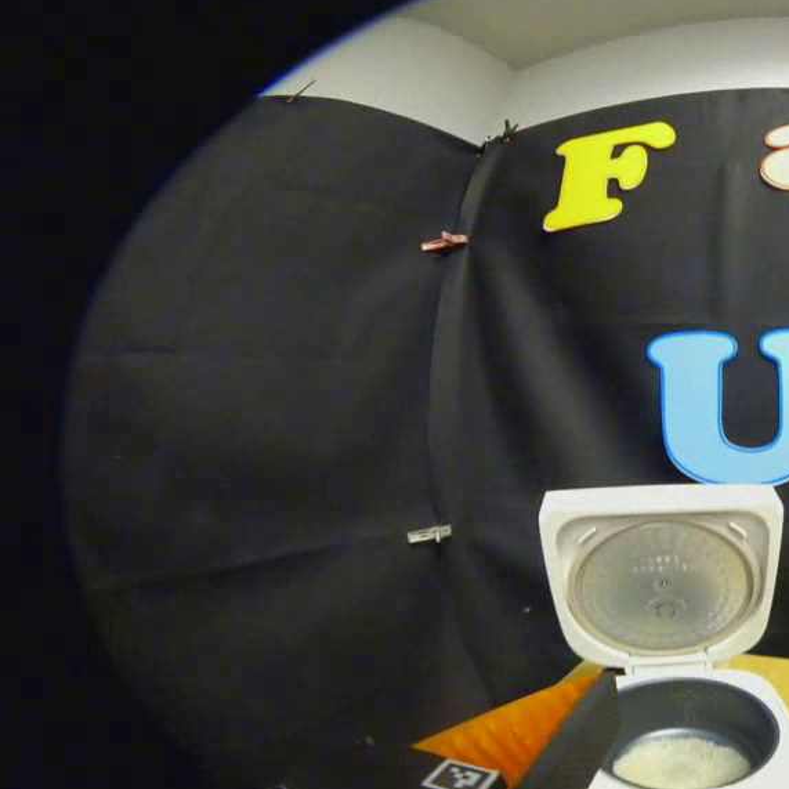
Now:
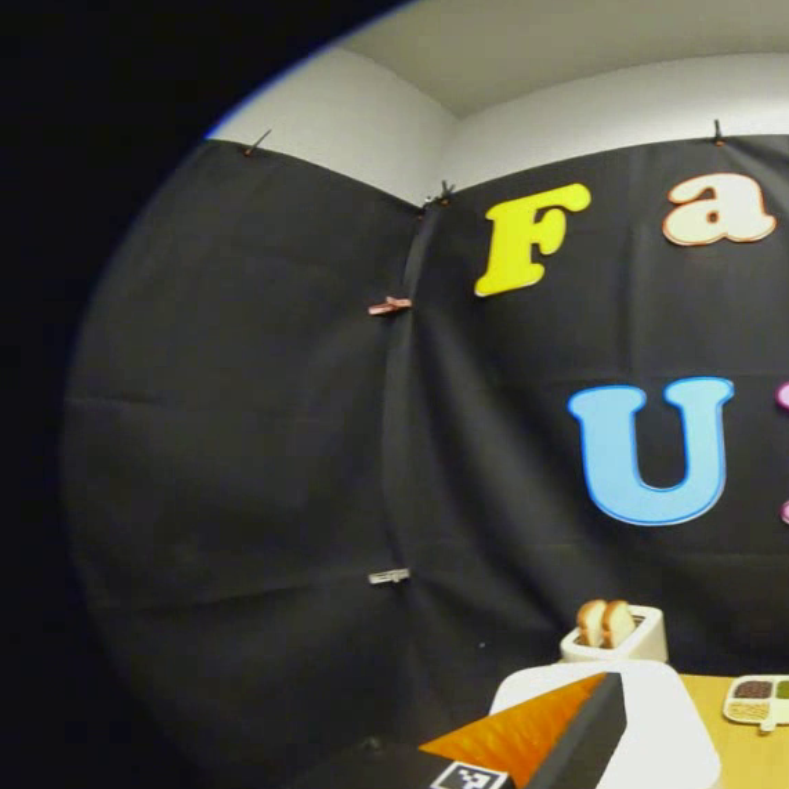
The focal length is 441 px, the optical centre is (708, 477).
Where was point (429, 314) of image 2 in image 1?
[488, 250]
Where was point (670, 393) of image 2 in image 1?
[766, 343]
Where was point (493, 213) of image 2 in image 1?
[565, 148]
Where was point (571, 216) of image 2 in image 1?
[654, 153]
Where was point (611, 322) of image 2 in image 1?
[700, 263]
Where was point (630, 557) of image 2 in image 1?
hidden
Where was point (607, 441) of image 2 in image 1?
[690, 392]
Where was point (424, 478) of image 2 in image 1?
[475, 428]
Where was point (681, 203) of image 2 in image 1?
[779, 148]
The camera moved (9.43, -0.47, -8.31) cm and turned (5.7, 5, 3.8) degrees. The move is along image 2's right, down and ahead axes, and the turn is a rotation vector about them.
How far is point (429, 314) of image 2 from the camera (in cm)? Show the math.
In image 1: (488, 250)
Lens distortion: too large to triangulate
Depth by eye: about 86.1 cm
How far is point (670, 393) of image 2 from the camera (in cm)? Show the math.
In image 1: (766, 343)
Lens distortion: too large to triangulate
Depth by eye: about 83.3 cm
